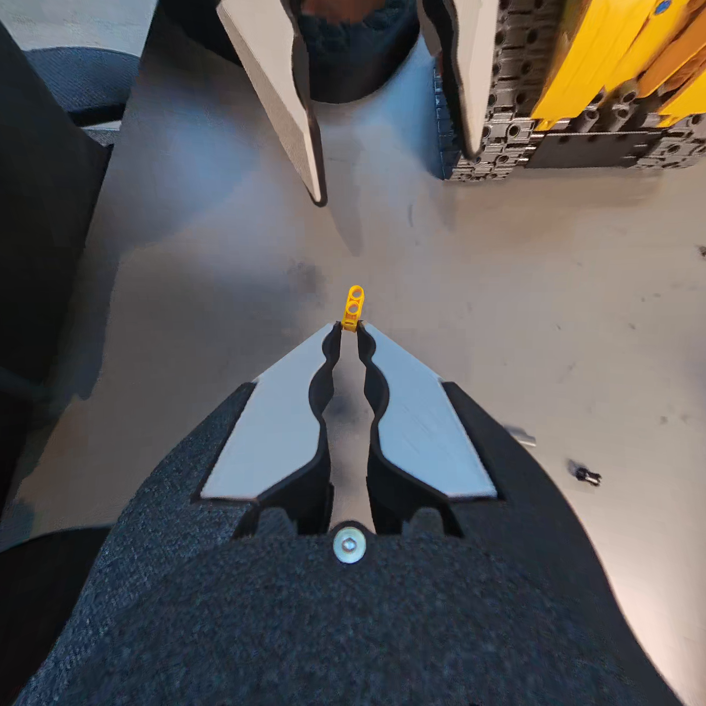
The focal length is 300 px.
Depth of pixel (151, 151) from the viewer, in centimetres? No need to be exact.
21 centimetres.
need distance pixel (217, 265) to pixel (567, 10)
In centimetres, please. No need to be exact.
22 centimetres.
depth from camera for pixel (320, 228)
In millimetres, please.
196 millimetres.
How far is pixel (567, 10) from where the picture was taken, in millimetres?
135 millimetres.
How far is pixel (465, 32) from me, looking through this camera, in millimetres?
94 millimetres.
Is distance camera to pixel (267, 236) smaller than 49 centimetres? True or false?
True.
